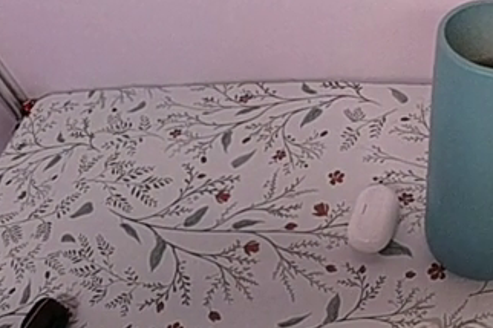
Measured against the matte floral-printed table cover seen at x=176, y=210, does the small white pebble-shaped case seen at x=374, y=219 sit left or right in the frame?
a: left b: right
b
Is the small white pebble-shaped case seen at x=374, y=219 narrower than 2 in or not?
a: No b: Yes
b
